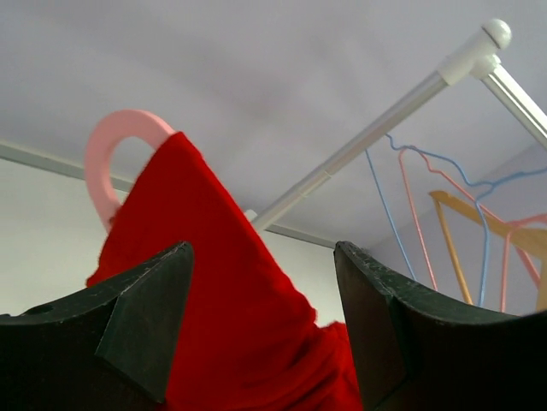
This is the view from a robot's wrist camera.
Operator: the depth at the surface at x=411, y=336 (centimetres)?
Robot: Approximately 6.7 centimetres
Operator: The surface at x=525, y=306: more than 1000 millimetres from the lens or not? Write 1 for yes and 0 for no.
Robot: 0
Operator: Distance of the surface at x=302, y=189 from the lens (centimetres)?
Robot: Approximately 44.6 centimetres
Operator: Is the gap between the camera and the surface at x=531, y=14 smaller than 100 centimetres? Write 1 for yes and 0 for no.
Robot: 1
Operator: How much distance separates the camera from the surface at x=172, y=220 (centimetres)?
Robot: Approximately 18.4 centimetres
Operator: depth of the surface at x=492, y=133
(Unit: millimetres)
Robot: Approximately 700 millimetres
